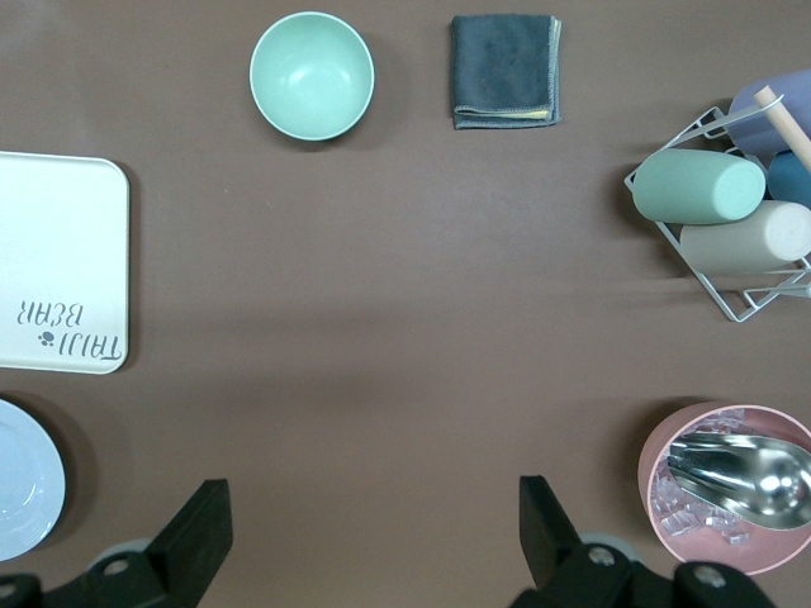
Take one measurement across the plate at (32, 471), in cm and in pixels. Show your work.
Actual span ≈ 16.4 cm
Edges: (32, 419), (32, 547)
Span in the image = 547 − 419 = 128 px
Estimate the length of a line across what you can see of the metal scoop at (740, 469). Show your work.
Actual span ≈ 8.8 cm
Edges: (738, 514), (742, 434)
Span in the image = √((742 − 738)² + (514 − 434)²) = 80 px
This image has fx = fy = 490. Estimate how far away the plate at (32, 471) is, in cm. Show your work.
Depth = focal length × actual span ÷ span in the image = 490 × 16.4 ÷ 128 = 62.8 cm
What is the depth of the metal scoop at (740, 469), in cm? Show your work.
Depth = focal length × actual span ÷ span in the image = 490 × 8.8 ÷ 80 = 53.9 cm
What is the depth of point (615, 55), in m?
0.569
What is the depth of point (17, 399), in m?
0.630
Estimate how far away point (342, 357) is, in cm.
61.5
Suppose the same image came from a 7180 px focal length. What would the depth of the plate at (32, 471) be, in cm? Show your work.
Depth = focal length × actual span ÷ span in the image = 7180 × 16.4 ÷ 128 = 919.9 cm
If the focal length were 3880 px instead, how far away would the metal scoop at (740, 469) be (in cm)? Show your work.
Depth = focal length × actual span ÷ span in the image = 3880 × 8.8 ÷ 80 = 426.8 cm
